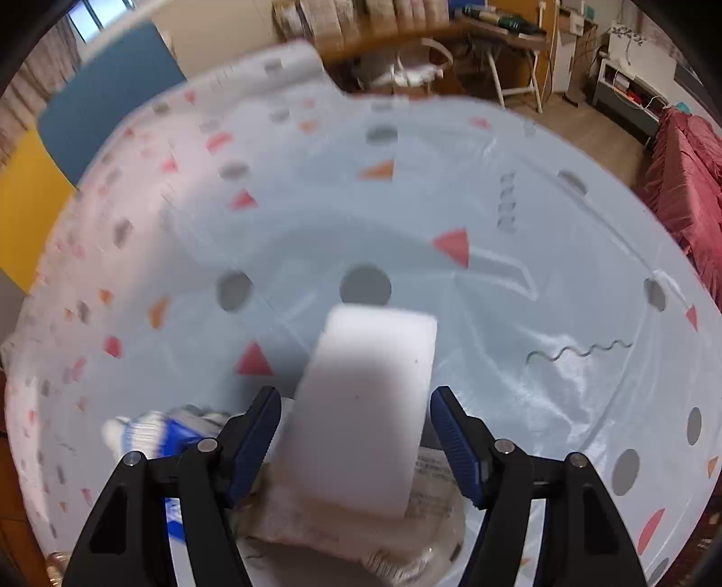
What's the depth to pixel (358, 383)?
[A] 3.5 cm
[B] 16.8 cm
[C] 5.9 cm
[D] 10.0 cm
D
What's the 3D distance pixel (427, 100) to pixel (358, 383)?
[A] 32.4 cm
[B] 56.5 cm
A
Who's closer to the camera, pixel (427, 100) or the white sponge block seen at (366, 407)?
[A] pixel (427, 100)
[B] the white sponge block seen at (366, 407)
B
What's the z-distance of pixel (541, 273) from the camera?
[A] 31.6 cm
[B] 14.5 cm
B
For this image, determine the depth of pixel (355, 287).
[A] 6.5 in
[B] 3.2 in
A
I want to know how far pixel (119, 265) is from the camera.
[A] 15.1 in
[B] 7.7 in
B
